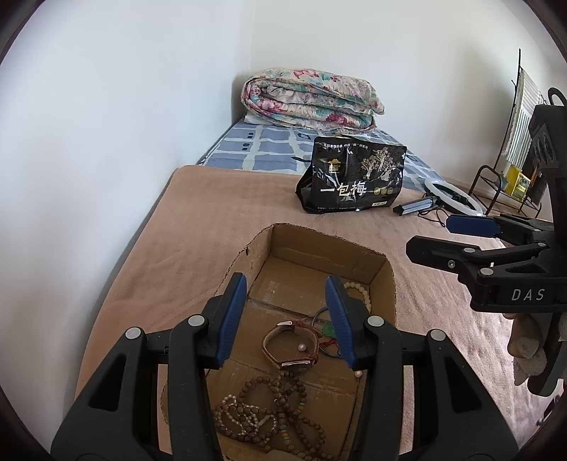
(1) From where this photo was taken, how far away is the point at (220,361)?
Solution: approximately 0.066 m
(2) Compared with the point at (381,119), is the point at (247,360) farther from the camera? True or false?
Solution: false
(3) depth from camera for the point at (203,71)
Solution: approximately 0.512 m
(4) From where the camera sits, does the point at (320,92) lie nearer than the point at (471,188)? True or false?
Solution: true
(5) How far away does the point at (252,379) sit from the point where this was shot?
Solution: approximately 0.171 m
